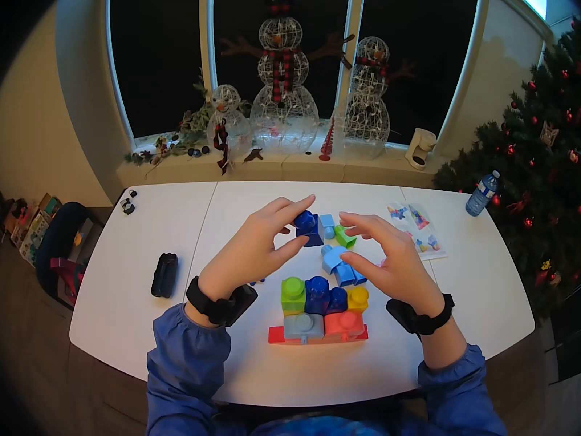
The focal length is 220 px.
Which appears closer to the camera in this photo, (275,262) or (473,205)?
(275,262)

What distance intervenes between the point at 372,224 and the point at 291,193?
42.2 cm

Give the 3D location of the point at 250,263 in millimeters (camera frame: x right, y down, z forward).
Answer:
(-46, 52, 249)

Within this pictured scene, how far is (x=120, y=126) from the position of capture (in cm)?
115.2

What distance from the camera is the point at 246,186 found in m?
0.671

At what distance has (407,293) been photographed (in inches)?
9.09

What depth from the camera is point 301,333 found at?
300 millimetres

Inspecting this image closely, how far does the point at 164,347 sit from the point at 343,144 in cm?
136.0

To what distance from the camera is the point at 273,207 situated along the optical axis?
0.280 m

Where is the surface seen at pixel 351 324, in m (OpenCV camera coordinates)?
(0.085, 0.153, 0.287)

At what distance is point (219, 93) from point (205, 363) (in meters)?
1.197

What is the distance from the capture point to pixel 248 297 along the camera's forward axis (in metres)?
0.301

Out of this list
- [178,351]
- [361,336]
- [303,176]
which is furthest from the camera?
[303,176]

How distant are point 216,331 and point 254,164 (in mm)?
1199

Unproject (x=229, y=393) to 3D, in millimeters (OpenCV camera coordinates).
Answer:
(-132, 344, 329)

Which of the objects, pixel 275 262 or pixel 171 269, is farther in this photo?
pixel 171 269

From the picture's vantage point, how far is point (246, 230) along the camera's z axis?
0.857 ft

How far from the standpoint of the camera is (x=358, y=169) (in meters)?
1.336

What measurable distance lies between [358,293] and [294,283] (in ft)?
0.322

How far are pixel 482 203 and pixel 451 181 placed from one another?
0.482 metres

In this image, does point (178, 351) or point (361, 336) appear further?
point (361, 336)

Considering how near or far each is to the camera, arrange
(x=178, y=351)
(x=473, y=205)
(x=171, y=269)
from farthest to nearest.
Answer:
(x=473, y=205) → (x=171, y=269) → (x=178, y=351)

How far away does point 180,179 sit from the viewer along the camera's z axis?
1233mm
